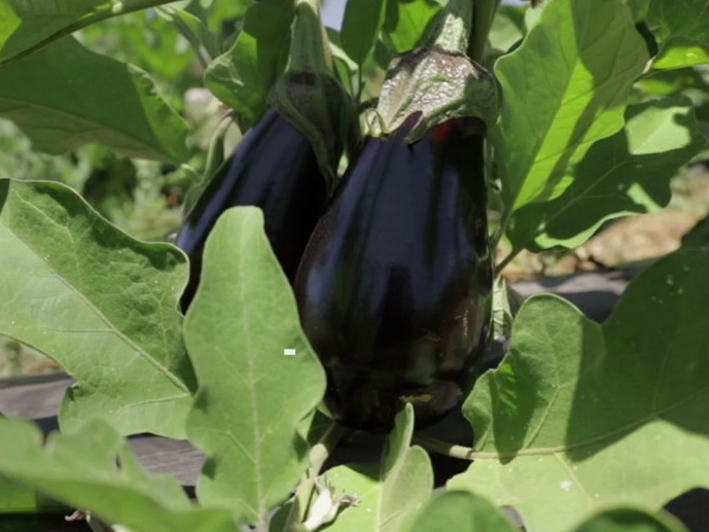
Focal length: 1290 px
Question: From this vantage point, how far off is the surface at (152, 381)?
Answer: 62.3 centimetres

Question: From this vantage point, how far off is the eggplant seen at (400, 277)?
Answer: 64.1 centimetres

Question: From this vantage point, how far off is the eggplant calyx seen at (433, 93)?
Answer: 67.4 centimetres

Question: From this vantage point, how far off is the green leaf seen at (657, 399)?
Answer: 54.5 centimetres

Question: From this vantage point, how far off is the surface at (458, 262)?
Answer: 64.9 centimetres

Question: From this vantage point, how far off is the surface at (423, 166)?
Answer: 66.2 centimetres

